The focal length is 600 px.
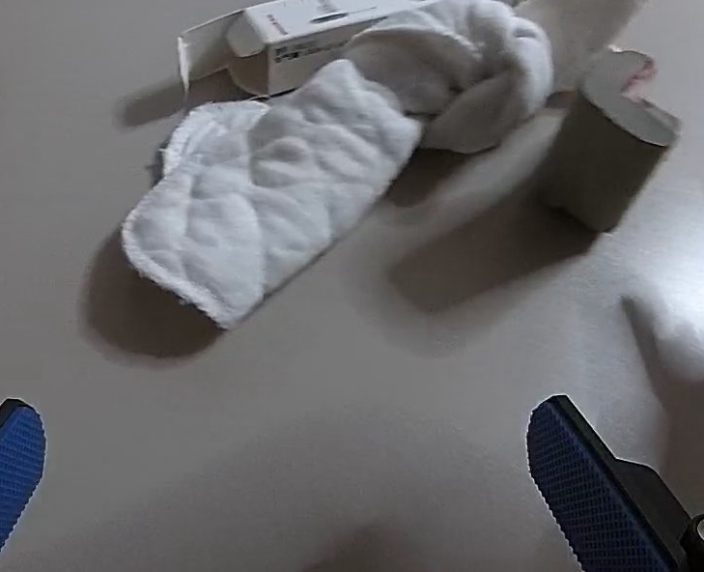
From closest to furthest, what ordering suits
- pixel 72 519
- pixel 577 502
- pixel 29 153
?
1. pixel 577 502
2. pixel 72 519
3. pixel 29 153

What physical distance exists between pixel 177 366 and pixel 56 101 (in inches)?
4.93

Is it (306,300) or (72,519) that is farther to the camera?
(306,300)

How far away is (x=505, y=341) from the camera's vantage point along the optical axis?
6.82 inches

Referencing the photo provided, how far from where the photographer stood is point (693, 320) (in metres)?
0.182

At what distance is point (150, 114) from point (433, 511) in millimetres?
166

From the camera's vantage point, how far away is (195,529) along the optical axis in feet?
0.458

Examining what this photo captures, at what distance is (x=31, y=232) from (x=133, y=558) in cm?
11.1

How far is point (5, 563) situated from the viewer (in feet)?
0.417

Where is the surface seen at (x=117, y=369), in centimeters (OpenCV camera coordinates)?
(-6.6, 2.4, 15.8)

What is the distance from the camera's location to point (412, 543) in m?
0.143

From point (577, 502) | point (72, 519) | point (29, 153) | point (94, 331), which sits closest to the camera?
point (577, 502)

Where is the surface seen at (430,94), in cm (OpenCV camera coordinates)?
(2.5, -5.9, 17.8)

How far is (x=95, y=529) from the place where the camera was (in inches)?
5.35

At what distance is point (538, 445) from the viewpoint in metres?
0.110

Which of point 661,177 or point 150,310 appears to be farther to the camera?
point 661,177

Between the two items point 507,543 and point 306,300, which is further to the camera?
point 306,300

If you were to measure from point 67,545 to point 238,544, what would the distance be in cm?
4.6

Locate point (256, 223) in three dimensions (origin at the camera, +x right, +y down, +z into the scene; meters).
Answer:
(-0.026, -0.017, 0.160)

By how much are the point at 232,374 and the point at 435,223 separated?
80 mm

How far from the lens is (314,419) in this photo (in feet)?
0.515

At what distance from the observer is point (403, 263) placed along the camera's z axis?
0.602ft

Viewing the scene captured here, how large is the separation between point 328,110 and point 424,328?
7.0 centimetres
